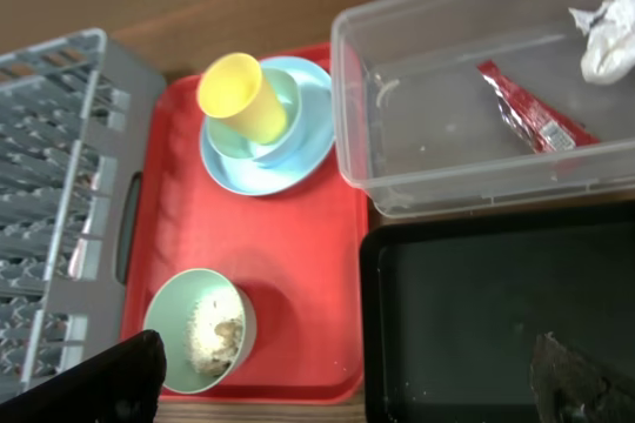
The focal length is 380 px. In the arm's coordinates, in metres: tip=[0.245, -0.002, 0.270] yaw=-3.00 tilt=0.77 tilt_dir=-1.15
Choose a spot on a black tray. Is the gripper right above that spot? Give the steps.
Black tray: pixel (594, 274)
Going straight down, the gripper lands at: (425, 337)
Error right in the picture ≈ 0.147 m
Error up in the picture ≈ 0.053 m
Picture right, in the arm's axes = (cos(yaw), sin(yaw)) = (cos(-3.00), sin(-3.00)) = (-0.990, -0.141)
Picture up, in the arm's axes = (-sin(yaw), cos(yaw)) = (0.141, -0.990)
Move = error right × picture right + error up × picture up = 0.147 × (-0.990, -0.141) + 0.053 × (0.141, -0.990) = (-0.138, -0.073) m
New position = tip + move = (0.245, -0.002) + (-0.138, -0.073) = (0.107, -0.075) m
Length of the move = √((-0.138)² + (-0.073)²) = 0.156 m
Lined up (within 0.02 m)? 0.156 ≥ 0.02, so no
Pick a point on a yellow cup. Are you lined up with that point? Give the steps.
Yellow cup: pixel (236, 98)
Going straight down, the gripper lands at: (425, 337)
Error right in the picture ≈ -0.176 m
Error up in the picture ≈ 0.236 m
Picture right, in the arm's axes = (cos(yaw), sin(yaw)) = (cos(-3.00), sin(-3.00)) = (-0.990, -0.141)
Picture up, in the arm's axes = (-sin(yaw), cos(yaw)) = (0.141, -0.990)
Move = error right × picture right + error up × picture up = -0.176 × (-0.990, -0.141) + 0.236 × (0.141, -0.990) = (0.208, -0.209) m
New position = tip + move = (0.245, -0.002) + (0.208, -0.209) = (0.453, -0.211) m
Length of the move = √(0.208² + (-0.209)²) = 0.295 m
Lined up (within 0.02 m)? 0.295 ≥ 0.02, so no
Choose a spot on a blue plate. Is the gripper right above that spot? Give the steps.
Blue plate: pixel (241, 176)
Going straight down, the gripper lands at: (425, 337)
Error right in the picture ≈ -0.210 m
Error up in the picture ≈ 0.181 m
Picture right, in the arm's axes = (cos(yaw), sin(yaw)) = (cos(-3.00), sin(-3.00)) = (-0.990, -0.141)
Picture up, in the arm's axes = (-sin(yaw), cos(yaw)) = (0.141, -0.990)
Move = error right × picture right + error up × picture up = -0.210 × (-0.990, -0.141) + 0.181 × (0.141, -0.990) = (0.233, -0.150) m
New position = tip + move = (0.245, -0.002) + (0.233, -0.150) = (0.478, -0.152) m
Length of the move = √(0.233² + (-0.150)²) = 0.277 m
Lined up (within 0.02 m)? 0.277 ≥ 0.02, so no
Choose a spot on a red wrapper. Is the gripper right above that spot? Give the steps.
Red wrapper: pixel (553, 134)
Going straight down, the gripper lands at: (425, 337)
Error right in the picture ≈ 0.129 m
Error up in the picture ≈ 0.184 m
Picture right, in the arm's axes = (cos(yaw), sin(yaw)) = (cos(-3.00), sin(-3.00)) = (-0.990, -0.141)
Picture up, in the arm's axes = (-sin(yaw), cos(yaw)) = (0.141, -0.990)
Move = error right × picture right + error up × picture up = 0.129 × (-0.990, -0.141) + 0.184 × (0.141, -0.990) = (-0.102, -0.200) m
New position = tip + move = (0.245, -0.002) + (-0.102, -0.200) = (0.143, -0.202) m
Length of the move = √((-0.102)² + (-0.200)²) = 0.225 m
Lined up (within 0.02 m)? 0.225 ≥ 0.02, so no
